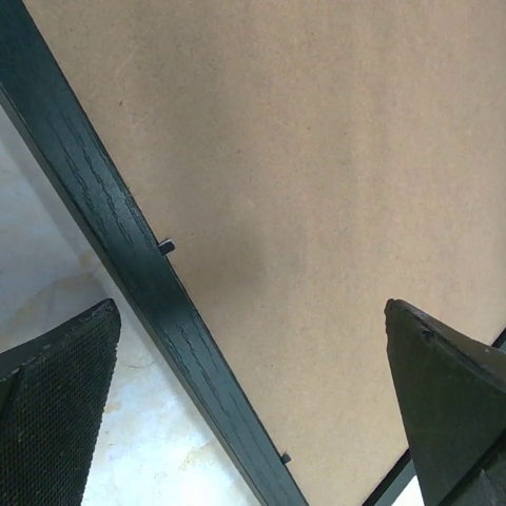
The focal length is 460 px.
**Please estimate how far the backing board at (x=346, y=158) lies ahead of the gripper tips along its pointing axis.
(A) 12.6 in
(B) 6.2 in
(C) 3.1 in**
C

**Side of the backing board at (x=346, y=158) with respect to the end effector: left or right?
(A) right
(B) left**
A

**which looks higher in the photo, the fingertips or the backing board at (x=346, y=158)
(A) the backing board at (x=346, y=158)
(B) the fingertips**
A

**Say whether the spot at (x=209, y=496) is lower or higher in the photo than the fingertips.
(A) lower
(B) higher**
A

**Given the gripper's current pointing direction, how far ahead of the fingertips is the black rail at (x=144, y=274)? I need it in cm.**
1.0 cm

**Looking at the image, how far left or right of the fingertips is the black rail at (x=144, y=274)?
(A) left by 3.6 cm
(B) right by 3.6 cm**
A

